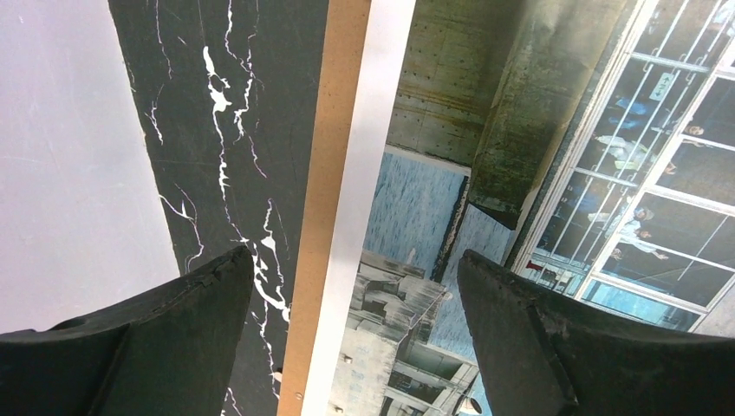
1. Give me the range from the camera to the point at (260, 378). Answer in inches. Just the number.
9.3
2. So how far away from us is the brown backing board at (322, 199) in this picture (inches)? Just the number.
6.4
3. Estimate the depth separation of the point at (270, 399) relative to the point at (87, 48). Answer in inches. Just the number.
2.7
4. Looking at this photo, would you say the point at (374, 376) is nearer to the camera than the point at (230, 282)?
No
